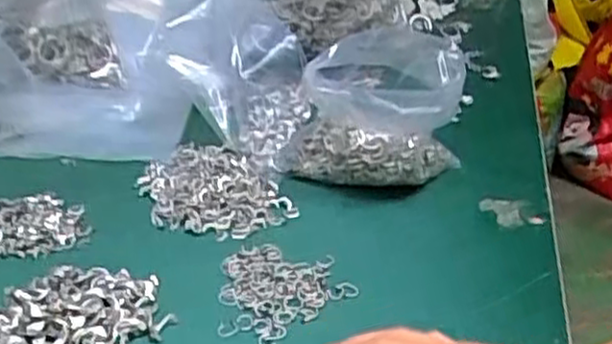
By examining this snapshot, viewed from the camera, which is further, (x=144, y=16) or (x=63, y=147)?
(x=144, y=16)

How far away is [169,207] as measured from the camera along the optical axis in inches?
20.06

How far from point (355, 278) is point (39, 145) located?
0.27 meters

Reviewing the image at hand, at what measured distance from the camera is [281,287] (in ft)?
1.47

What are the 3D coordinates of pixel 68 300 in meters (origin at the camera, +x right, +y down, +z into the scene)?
(-0.130, 0.072, 0.424)

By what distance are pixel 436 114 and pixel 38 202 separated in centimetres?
26.8

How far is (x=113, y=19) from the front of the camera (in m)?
0.73

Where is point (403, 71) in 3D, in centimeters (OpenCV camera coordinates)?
(7.0, -7.2, 53.6)

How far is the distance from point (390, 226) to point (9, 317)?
0.24m

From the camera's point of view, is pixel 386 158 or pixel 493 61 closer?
pixel 386 158

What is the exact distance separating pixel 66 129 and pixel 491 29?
0.44 m

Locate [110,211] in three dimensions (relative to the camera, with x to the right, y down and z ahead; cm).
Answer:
(-13.0, 2.7, 51.4)

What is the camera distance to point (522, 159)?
57.7 cm

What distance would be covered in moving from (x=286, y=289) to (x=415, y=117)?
0.14m

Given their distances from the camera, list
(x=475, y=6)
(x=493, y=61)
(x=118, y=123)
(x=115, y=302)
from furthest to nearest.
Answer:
(x=475, y=6) > (x=493, y=61) > (x=118, y=123) > (x=115, y=302)

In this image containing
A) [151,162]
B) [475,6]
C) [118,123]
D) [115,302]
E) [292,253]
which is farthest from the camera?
[475,6]

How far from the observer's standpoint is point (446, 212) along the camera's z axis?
0.52 m

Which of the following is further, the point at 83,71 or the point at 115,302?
the point at 83,71

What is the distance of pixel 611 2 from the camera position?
6.192 feet

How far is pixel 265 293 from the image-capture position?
1.456 ft

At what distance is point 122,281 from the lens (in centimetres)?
44.6

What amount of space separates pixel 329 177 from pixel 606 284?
47.69 inches

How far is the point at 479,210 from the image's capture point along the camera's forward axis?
0.53 metres
